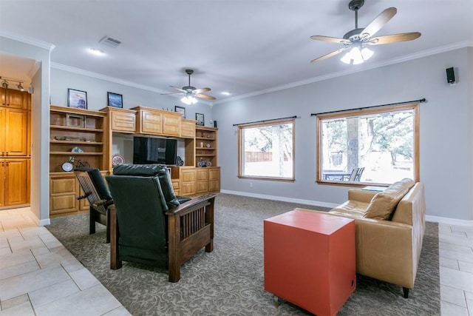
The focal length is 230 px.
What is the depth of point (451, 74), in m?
3.704
